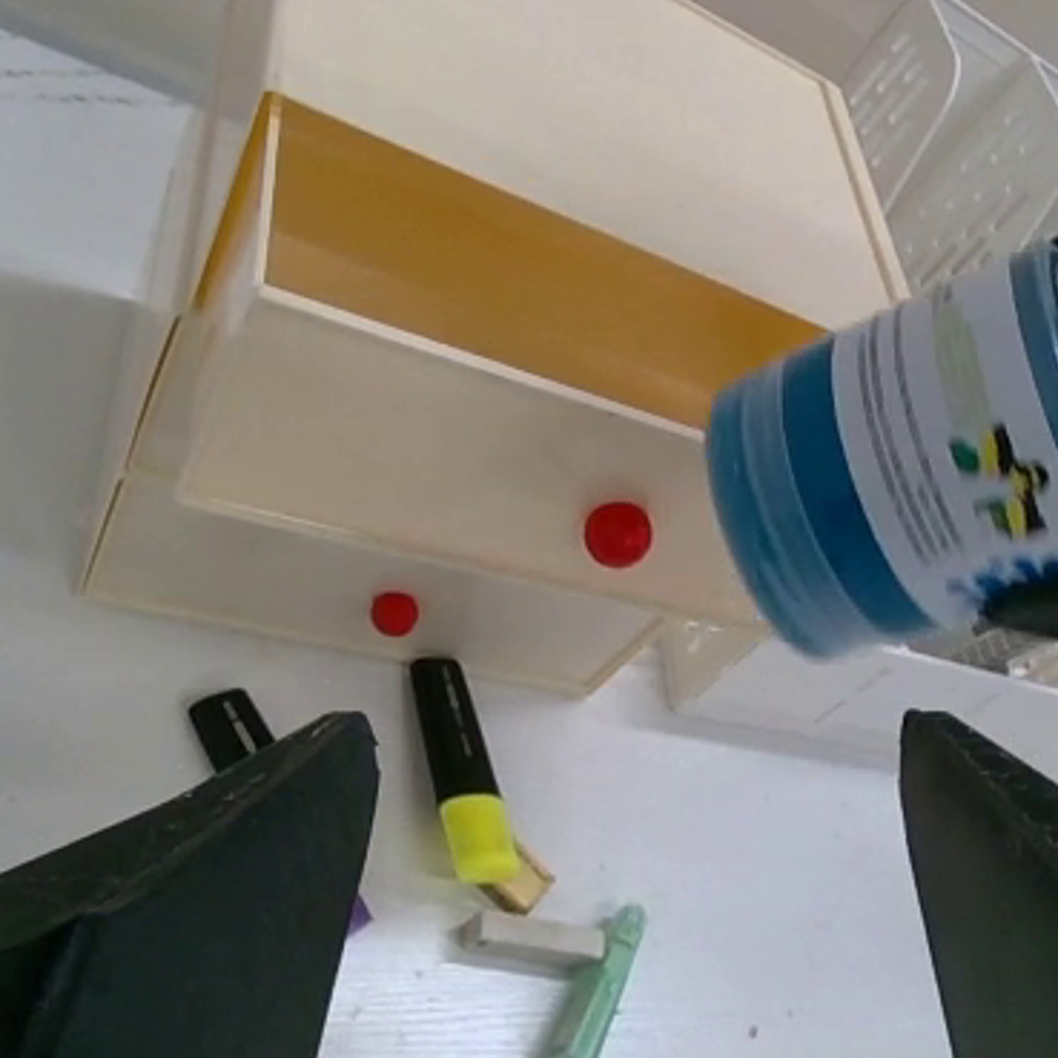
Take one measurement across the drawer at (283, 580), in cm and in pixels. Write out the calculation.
Actual span ≈ 22.1 cm
Endpoints: (105, 531), (611, 670)
Apparent span = √((611 − 105)² + (670 − 531)²) = 525 px
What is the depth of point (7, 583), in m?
0.41
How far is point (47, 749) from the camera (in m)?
0.39
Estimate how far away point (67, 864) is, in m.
0.10
